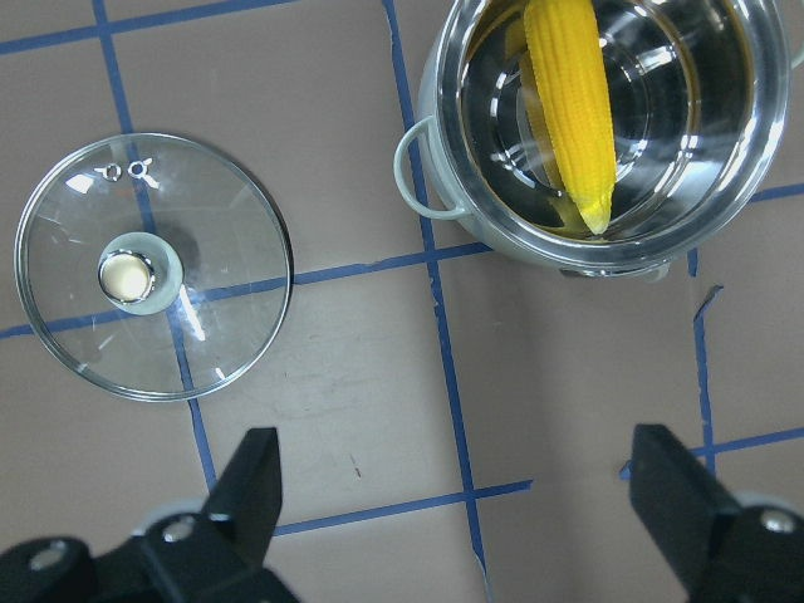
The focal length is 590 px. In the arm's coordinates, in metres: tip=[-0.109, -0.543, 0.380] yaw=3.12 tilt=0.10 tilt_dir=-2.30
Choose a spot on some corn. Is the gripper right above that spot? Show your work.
Corn: at (565, 53)
Where the gripper would land: (408, 287)
Error right in the picture ~ 0.110 m
Error up in the picture ~ 0.175 m
Picture right, in the arm's axes = (cos(yaw), sin(yaw)) = (cos(3.12), sin(3.12)) = (-1.000, 0.022)
Picture up, in the arm's axes = (-sin(yaw), cos(yaw)) = (-0.022, -1.000)
Move = error right * picture right + error up * picture up = 0.110 * (-1.000, 0.022) + 0.175 * (-0.022, -1.000) = (-0.114, -0.173) m
New position = tip + move = (-0.109, -0.543) + (-0.114, -0.173) = (-0.223, -0.716) m
Distance to move = sqrt((-0.114)**2 + (-0.173)**2) = 0.207 m
Lined up (within 0.02 m)? 0.207 >= 0.02, so no
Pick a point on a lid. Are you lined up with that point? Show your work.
Lid: at (152, 260)
Where the gripper would land: (408, 287)
Error right in the picture ~ -0.206 m
Error up in the picture ~ 0.032 m
Picture right, in the arm's axes = (cos(yaw), sin(yaw)) = (cos(3.12), sin(3.12)) = (-1.000, 0.022)
Picture up, in the arm's axes = (-sin(yaw), cos(yaw)) = (-0.022, -1.000)
Move = error right * picture right + error up * picture up = -0.206 * (-1.000, 0.022) + 0.032 * (-0.022, -1.000) = (0.205, -0.037) m
New position = tip + move = (-0.109, -0.543) + (0.205, -0.037) = (0.096, -0.580) m
Distance to move = sqrt(0.205**2 + (-0.037)**2) = 0.208 m
Lined up (within 0.02 m)? 0.208 >= 0.02, so no
